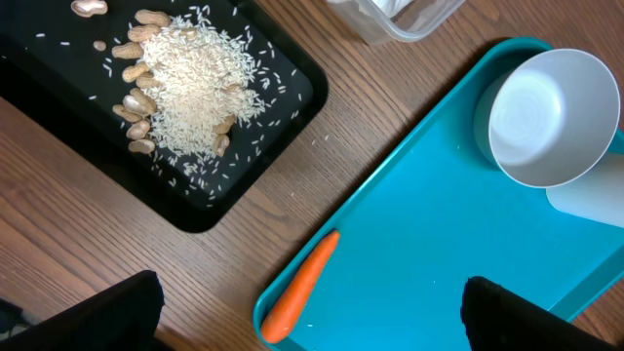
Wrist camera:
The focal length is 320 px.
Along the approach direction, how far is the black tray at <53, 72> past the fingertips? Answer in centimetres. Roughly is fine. 22
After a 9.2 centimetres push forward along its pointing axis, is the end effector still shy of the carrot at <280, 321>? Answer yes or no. Yes
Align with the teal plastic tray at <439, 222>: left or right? right
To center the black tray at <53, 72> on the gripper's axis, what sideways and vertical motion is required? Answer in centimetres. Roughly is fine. left 23 and up 3
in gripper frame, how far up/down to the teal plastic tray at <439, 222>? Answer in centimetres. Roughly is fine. down 12
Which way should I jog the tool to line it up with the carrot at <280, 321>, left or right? left
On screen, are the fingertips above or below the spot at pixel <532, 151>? Below
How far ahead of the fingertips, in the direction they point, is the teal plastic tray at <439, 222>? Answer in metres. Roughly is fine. 0.21
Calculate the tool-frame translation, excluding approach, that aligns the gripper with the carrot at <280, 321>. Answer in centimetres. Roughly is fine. left 3 and down 20
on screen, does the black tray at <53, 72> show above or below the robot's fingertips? Above
